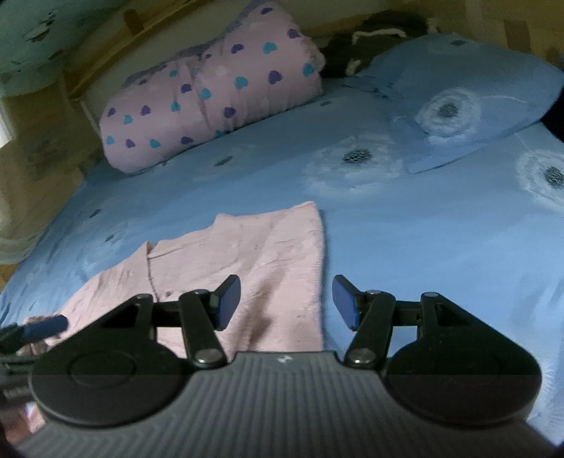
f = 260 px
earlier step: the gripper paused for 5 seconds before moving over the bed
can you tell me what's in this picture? a black gripper is over a bed with a blue sheet, a crumpled pale pink cloth, and a couple of pillows at the far side.
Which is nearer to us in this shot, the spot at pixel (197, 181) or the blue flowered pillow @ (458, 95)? blue flowered pillow @ (458, 95)
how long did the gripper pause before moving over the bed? 5 seconds
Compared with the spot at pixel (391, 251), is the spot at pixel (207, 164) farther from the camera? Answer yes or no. yes
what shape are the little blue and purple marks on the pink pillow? heart shaped
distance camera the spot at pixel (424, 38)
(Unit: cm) 58.4
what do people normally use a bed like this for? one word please sleeping
